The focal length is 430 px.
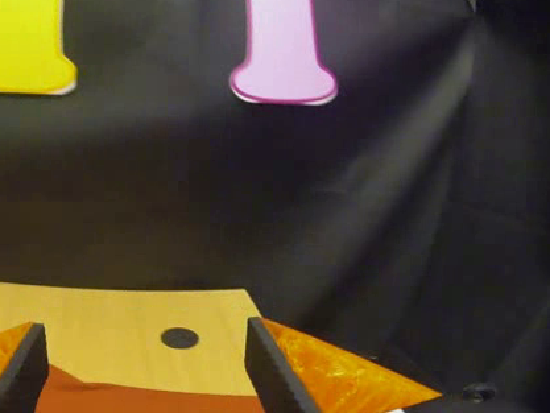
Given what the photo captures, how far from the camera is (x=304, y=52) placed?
61.9 centimetres

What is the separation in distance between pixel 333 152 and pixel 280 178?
0.10 m

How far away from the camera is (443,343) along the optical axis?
74.4cm

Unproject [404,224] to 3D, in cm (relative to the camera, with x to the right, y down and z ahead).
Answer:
(25.4, 4.7, 80.3)

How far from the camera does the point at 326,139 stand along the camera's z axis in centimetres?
68.7

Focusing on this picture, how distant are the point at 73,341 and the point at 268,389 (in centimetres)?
49.6

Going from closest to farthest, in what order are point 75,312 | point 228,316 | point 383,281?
point 75,312 → point 228,316 → point 383,281

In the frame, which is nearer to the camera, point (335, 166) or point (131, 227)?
point (131, 227)

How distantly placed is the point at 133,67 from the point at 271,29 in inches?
8.62

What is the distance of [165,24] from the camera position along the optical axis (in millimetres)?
523

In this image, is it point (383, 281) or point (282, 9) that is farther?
point (383, 281)

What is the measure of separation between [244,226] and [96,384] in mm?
365

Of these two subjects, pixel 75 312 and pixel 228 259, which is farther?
pixel 228 259

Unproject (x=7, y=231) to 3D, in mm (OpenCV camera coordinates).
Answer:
(-397, 57, 551)

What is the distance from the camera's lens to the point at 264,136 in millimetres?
640

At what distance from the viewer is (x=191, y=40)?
544mm

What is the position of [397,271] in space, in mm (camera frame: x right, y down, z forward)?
(253, 151, 831)

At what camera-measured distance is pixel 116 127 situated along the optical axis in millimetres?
540

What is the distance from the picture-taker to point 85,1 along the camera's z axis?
46.8 cm

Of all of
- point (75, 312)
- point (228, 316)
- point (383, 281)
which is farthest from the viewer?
point (383, 281)

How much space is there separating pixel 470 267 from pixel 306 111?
0.46m

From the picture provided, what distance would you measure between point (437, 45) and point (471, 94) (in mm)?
133

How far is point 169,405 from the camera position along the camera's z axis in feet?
1.41
